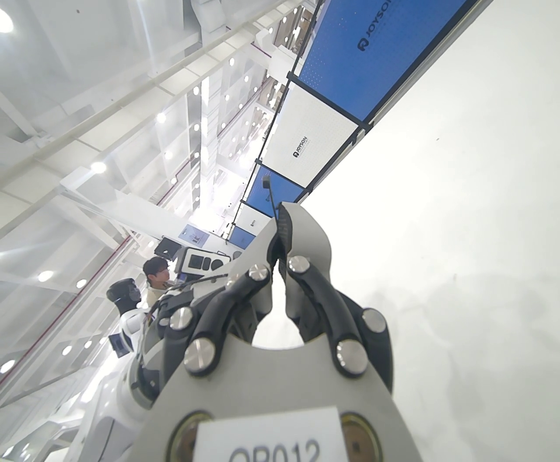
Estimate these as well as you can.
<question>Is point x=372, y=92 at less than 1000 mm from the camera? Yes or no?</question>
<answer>No</answer>
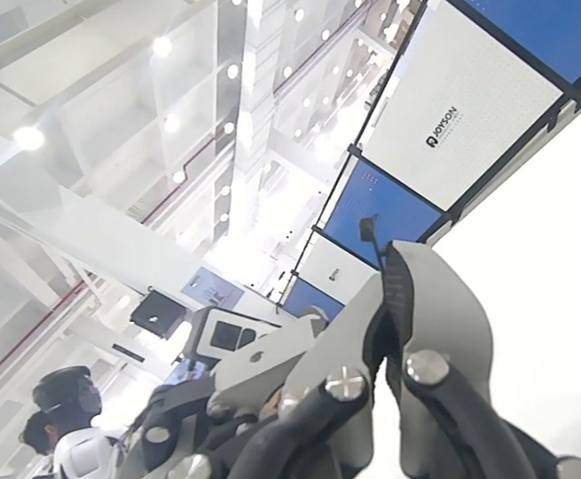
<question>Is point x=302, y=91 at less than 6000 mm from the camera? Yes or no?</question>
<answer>No</answer>
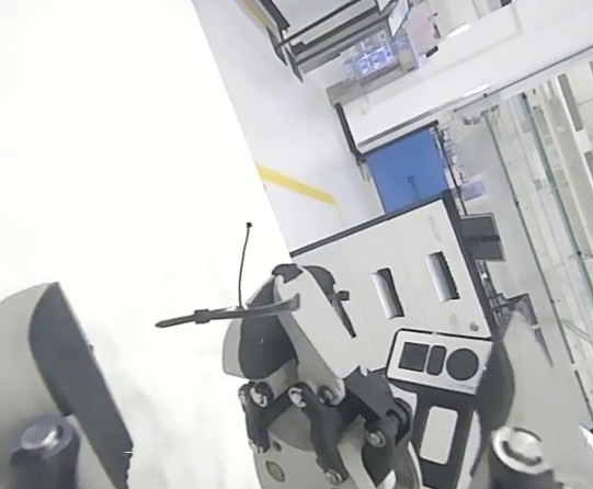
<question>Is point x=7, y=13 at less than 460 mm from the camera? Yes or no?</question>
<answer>Yes</answer>
